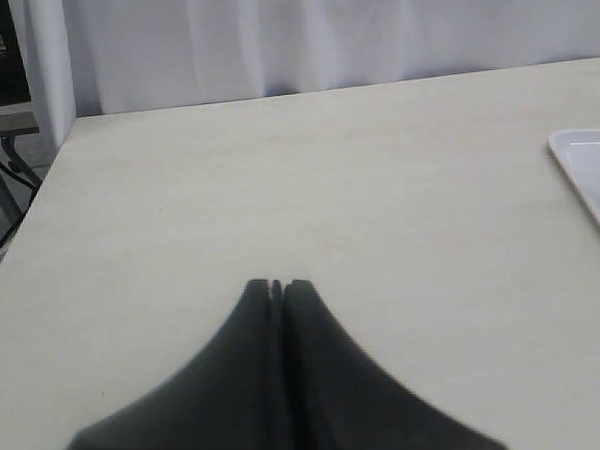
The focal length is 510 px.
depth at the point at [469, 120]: 565 mm
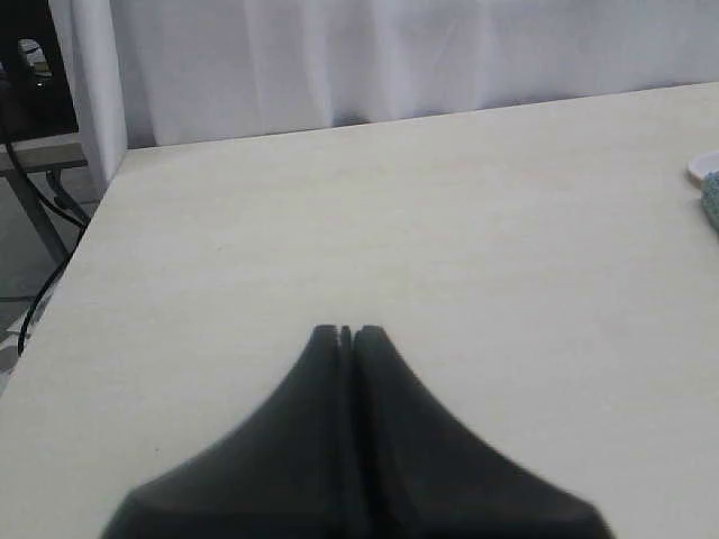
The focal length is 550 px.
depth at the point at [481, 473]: 65 mm
